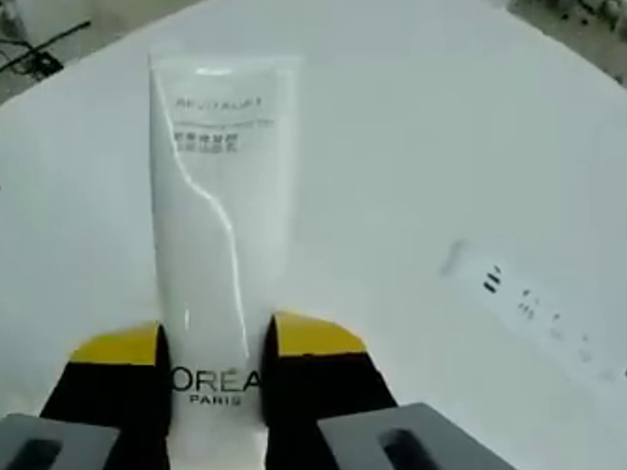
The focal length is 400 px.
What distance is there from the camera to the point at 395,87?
1.387ft

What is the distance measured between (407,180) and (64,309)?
300mm

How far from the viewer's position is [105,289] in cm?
25.4

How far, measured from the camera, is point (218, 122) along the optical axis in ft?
0.301

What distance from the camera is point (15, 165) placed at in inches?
11.28

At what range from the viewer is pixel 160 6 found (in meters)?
1.701

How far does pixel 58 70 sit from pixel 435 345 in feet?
5.794

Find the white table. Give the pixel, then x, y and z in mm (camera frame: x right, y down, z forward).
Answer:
(403, 137), at (92, -92, 382)

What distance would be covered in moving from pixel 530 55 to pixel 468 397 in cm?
54.1

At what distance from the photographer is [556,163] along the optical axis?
15.93 inches

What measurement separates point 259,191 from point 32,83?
178.1 cm

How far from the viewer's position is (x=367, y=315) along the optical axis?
0.283 meters

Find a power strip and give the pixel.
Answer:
(541, 315)

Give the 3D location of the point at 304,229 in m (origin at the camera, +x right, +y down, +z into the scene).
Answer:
(-0.007, -0.004, 0.310)

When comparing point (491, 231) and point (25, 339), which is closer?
point (25, 339)

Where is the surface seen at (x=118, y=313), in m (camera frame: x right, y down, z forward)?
(-0.130, 0.060, 0.248)

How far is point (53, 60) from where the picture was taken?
1.362m

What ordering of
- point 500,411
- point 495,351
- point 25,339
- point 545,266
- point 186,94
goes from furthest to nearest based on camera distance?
point 545,266 > point 495,351 > point 500,411 > point 25,339 > point 186,94

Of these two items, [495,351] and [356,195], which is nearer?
[495,351]
